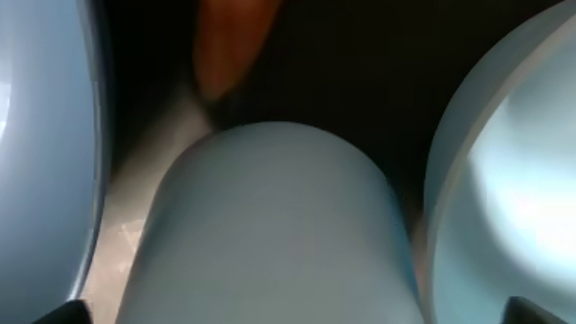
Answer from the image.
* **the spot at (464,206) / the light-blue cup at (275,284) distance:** 77 millimetres
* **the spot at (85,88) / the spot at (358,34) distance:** 74 millimetres
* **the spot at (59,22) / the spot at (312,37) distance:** 66 millimetres
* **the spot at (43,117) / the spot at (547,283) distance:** 156 millimetres
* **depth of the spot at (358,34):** 129 millimetres
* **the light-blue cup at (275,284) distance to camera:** 84 millimetres
